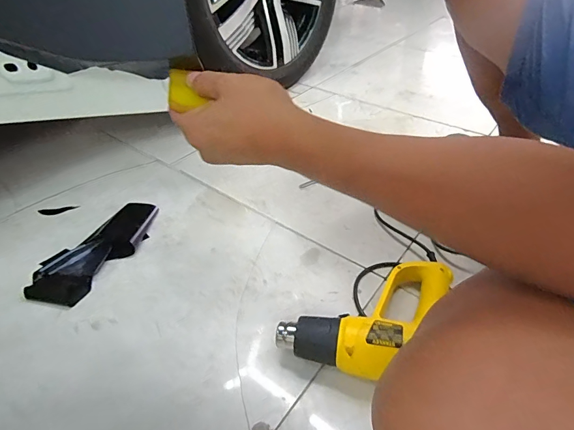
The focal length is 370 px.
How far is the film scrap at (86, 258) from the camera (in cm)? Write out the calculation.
Opposite edges: (38, 301), (150, 204)
True span ≈ 27.6 cm
Span in pixels = √((150 − 38)² + (301 − 204)²) = 148 px
Distance from the camera = focal length × true span / span in pixels = 370 × 27.6 / 148 = 69.0 cm
